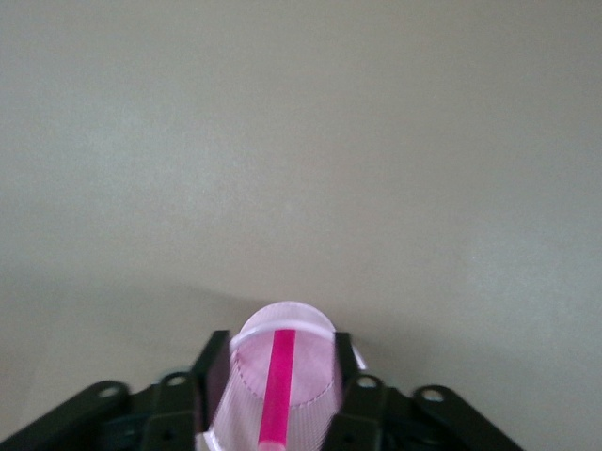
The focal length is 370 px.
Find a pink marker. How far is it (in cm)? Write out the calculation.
Location: (277, 403)
Edge pixels: (266, 389), (290, 391)
Span in the image = √((290 - 266)² + (391 - 389)²) = 24 px
True span ≈ 1.3 cm
Distance = focal length × true span / span in the image = 370 × 1.3 / 24 = 20.0 cm
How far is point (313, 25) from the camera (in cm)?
30.1
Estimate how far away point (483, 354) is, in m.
0.289
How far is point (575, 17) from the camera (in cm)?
31.0
